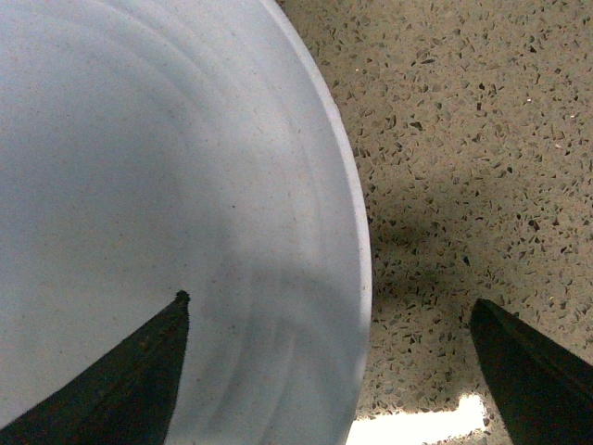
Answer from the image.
### How far back from the lens is the surface at column 57, row 26? Give it in m. Digits only.
0.107

### Find the depth of the surface at column 397, row 254. Give it in m. Digits only.
0.116

### Please tell me the depth of the surface at column 435, row 295 as seen from the camera. Give it in m. Digits only.
0.115

### Has the surface at column 163, row 141 got more than 0.06 m of space between it and the camera? Yes or no?
yes

### Estimate the distance from the camera to the surface at column 456, row 409. Give it in m. Digits only.
0.114

